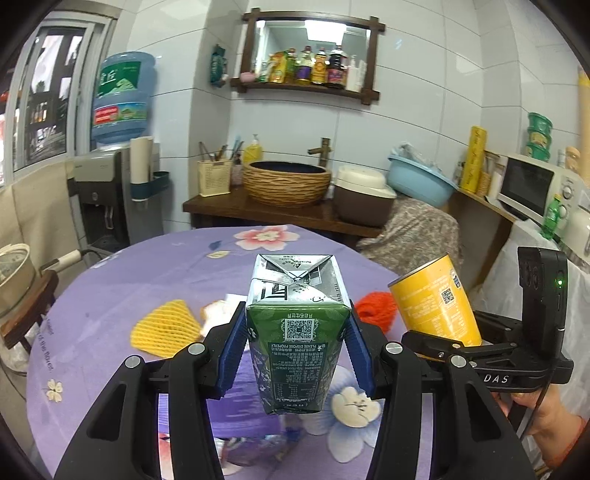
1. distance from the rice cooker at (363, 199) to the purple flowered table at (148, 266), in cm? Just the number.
65.5
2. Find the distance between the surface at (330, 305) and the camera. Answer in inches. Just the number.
3.7
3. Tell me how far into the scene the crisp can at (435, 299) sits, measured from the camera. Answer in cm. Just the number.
15.1
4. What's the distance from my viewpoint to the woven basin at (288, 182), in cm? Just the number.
78.7
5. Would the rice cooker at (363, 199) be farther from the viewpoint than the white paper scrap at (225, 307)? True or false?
true
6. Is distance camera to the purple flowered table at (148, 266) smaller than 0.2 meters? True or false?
false
